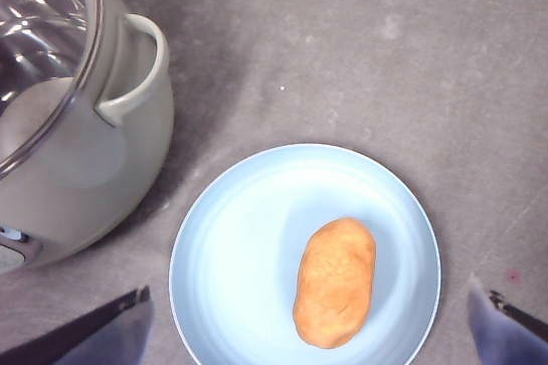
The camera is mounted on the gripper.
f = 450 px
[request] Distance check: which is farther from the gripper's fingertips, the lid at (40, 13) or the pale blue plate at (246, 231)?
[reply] The lid
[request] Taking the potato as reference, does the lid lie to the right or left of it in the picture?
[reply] Left
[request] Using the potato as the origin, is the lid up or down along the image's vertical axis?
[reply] Up
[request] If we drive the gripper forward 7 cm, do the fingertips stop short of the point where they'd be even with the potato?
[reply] Yes
